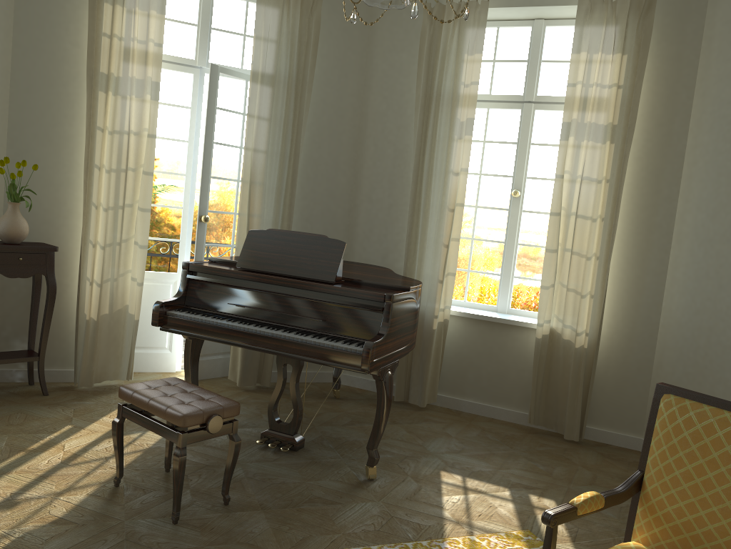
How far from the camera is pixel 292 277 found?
13.0ft

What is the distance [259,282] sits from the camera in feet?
13.2

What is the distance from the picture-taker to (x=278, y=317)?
391 centimetres

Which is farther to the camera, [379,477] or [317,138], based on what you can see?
[317,138]

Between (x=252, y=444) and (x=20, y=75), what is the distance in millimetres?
3238

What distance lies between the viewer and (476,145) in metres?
5.67

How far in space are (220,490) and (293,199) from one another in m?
2.64

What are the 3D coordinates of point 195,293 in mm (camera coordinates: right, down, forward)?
(-1114, 124, 4161)

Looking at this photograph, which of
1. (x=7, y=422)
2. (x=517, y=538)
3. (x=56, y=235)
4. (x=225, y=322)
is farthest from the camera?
(x=56, y=235)

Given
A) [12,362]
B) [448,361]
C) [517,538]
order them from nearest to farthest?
[517,538] < [12,362] < [448,361]

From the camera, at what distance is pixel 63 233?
16.3 ft

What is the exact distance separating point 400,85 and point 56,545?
4340 mm

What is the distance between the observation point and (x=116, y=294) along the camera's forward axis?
5046mm

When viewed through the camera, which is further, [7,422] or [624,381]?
[624,381]

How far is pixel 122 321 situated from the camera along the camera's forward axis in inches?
203

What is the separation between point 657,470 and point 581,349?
2.73 metres

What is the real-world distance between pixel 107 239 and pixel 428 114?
2.78 m

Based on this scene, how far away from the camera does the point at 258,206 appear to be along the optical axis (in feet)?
17.4

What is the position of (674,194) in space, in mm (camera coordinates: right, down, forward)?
(2332, -600, 4771)

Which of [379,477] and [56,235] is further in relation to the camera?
[56,235]

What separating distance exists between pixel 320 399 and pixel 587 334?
7.31ft

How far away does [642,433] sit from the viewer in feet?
16.2

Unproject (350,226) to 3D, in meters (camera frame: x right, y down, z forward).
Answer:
(-0.14, -0.44, 5.84)
